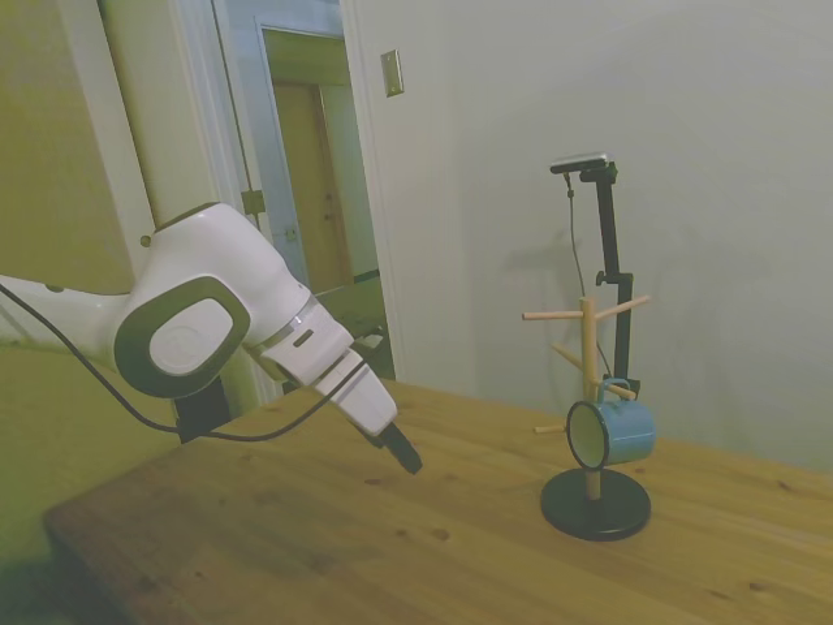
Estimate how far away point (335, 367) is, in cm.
47.4
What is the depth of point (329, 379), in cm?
46.8
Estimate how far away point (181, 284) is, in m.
0.43
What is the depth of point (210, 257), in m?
0.45
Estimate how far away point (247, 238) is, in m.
0.47
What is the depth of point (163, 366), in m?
0.41
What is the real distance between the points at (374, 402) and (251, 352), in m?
0.13
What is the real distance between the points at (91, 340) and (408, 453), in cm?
33.6
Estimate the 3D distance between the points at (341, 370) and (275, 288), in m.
0.10
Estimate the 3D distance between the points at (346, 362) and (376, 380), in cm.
3.3
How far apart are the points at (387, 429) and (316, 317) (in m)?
0.14
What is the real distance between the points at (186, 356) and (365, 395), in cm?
15.7
